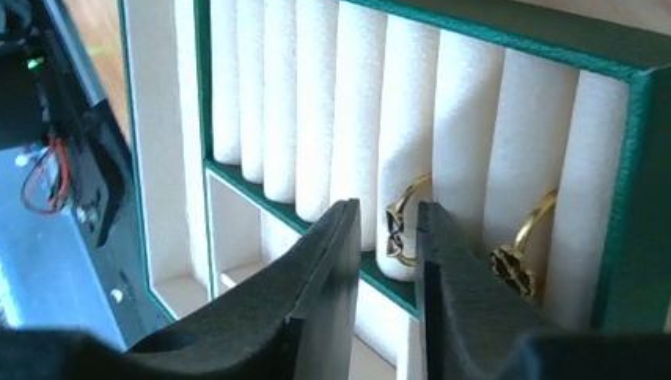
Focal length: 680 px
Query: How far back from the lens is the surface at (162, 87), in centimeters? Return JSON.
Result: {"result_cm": 26.3}
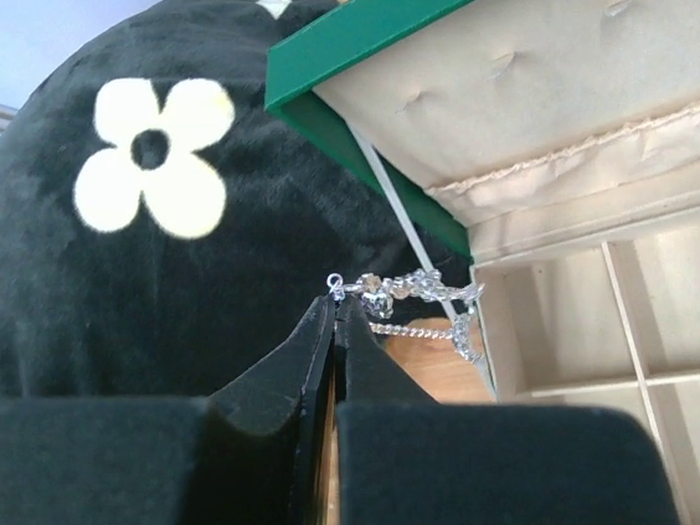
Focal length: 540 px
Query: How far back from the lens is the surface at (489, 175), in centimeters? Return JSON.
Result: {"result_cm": 26.3}
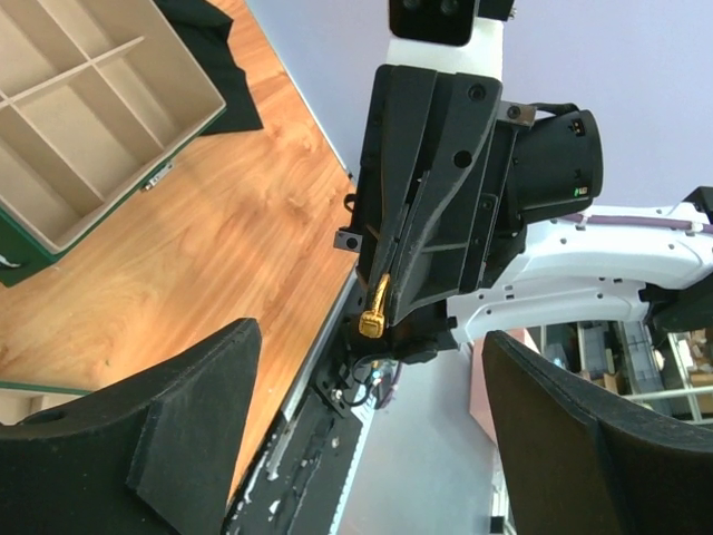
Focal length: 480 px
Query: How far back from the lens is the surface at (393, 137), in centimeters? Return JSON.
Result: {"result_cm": 21.1}
